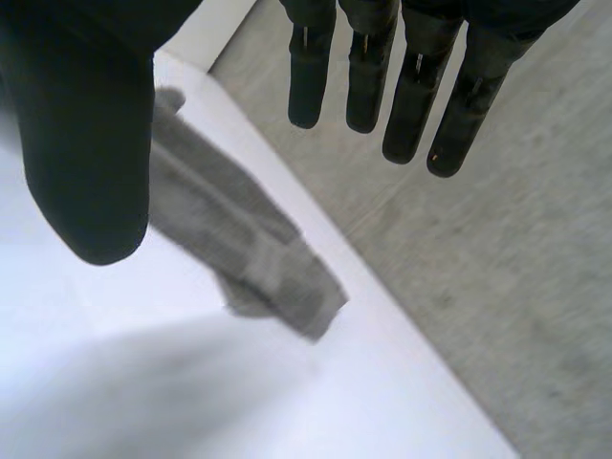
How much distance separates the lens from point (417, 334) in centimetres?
65.3

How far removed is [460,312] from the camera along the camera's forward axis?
2.086 feet

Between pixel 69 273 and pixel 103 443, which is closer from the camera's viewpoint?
pixel 103 443

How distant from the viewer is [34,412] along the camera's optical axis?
0.639 feet

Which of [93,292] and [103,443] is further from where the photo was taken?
[93,292]

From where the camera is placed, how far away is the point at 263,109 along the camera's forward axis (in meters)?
0.879

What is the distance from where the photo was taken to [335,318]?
0.486m

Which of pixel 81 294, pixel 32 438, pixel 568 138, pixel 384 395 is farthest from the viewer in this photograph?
pixel 568 138

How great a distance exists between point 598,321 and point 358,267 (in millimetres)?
364

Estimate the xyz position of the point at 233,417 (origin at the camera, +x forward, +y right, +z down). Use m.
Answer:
(0.274, -0.050, 0.140)

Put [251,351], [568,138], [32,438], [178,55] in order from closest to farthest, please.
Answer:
[32,438], [251,351], [568,138], [178,55]

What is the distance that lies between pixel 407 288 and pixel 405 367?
0.588 ft

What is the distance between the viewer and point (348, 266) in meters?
0.662

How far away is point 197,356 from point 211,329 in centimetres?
3.4

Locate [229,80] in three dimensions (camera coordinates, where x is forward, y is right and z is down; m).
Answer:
(0.941, -0.184, -0.365)

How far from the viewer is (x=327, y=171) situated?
0.781 m

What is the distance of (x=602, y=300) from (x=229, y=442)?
1.833ft

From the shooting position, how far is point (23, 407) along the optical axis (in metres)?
0.193

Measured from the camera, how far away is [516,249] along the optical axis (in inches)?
23.48

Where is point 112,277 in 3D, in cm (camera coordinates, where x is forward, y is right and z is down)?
(29.1, -14.8, 4.0)

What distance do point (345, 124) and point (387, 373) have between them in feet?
1.593

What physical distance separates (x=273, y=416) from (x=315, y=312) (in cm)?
16.2

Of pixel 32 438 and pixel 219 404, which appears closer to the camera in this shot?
pixel 32 438
